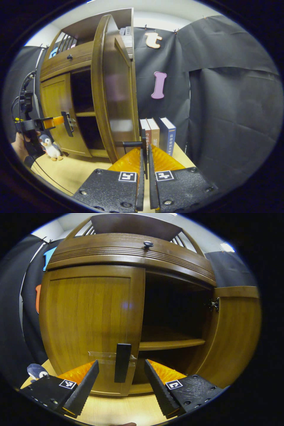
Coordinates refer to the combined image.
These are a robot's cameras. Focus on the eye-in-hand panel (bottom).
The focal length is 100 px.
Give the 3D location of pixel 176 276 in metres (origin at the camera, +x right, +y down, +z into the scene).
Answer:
(0.097, -0.128, 0.220)

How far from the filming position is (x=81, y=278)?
156 mm

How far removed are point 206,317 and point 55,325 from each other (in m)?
0.506

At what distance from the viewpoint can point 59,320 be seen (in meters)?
0.160

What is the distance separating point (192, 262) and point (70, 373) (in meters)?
0.398

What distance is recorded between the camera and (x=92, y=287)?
0.558 ft

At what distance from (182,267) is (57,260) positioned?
0.334 metres

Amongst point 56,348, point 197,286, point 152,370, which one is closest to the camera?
point 152,370

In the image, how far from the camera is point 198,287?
0.266 meters

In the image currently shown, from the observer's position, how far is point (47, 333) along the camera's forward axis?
0.152 meters

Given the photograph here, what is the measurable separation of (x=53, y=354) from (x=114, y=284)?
28.6 cm

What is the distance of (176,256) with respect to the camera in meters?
0.205

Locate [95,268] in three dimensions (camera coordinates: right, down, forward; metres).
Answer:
(-0.095, -0.130, 0.160)

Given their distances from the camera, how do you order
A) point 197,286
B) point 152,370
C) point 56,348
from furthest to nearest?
point 197,286
point 56,348
point 152,370

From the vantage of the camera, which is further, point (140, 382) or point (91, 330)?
point (140, 382)

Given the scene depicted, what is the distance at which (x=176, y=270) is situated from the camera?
205 millimetres

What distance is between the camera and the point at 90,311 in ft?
0.592

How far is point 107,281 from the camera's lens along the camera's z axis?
0.177 meters

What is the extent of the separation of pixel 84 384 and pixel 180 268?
32.4cm

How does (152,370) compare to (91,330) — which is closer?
(152,370)

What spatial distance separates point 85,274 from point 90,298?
6.4 cm

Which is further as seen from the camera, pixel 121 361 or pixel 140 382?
pixel 140 382

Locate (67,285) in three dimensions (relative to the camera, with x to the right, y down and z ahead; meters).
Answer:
(-0.159, -0.088, 0.149)
